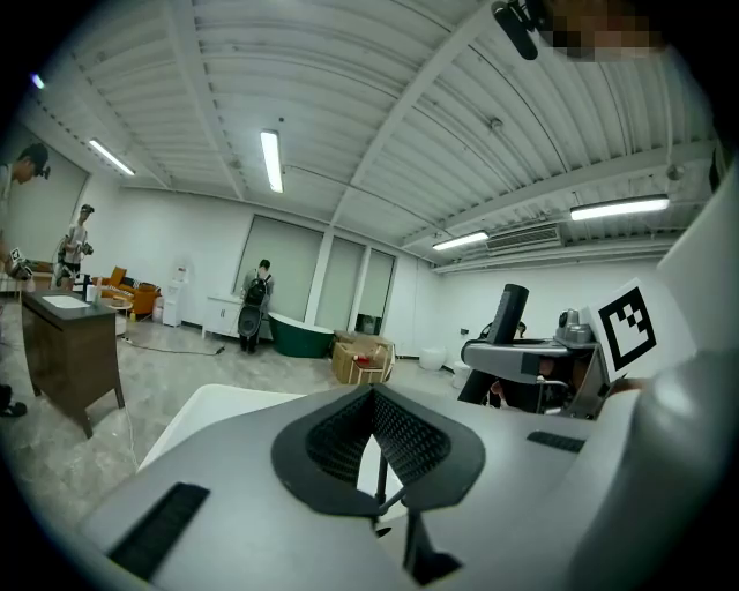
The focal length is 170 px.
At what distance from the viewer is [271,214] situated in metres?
3.249

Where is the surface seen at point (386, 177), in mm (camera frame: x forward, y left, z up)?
(2126, -229, 1658)

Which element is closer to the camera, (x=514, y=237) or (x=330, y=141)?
(x=330, y=141)

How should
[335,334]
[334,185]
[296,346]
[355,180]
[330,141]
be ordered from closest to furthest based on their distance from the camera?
1. [330,141]
2. [355,180]
3. [334,185]
4. [296,346]
5. [335,334]

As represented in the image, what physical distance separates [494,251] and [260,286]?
4233mm

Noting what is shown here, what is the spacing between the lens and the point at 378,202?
9.038 feet

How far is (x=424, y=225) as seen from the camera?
3180 mm

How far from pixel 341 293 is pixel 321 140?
114.28 inches

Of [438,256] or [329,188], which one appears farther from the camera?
[438,256]

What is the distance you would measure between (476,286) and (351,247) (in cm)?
305.2

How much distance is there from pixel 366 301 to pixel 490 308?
2760 mm

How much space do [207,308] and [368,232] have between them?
3506mm

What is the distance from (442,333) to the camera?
14.106ft

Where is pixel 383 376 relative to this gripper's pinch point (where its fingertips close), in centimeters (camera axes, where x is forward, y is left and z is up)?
(226.0, -19.7, -109.2)

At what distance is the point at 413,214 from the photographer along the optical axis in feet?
8.478

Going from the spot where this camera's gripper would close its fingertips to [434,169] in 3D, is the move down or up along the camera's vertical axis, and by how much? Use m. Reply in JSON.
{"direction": "up", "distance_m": 1.622}

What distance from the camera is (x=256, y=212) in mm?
3125

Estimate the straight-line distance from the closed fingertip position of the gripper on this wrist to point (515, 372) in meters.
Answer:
0.117

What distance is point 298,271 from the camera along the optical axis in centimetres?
355.2

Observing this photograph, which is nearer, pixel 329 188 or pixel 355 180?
pixel 355 180

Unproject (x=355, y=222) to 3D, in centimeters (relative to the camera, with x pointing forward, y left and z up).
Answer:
(362.9, 31.7, 164.1)

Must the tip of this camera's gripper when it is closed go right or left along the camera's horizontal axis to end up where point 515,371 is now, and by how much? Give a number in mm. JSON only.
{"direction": "right", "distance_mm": 116}

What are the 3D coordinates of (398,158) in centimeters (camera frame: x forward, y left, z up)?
(174.8, -34.9, 165.5)

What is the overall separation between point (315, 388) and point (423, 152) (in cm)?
312.4

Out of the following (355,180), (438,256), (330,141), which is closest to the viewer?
(330,141)

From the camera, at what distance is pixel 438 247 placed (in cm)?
323.5

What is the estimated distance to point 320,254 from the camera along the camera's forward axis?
11.939 feet
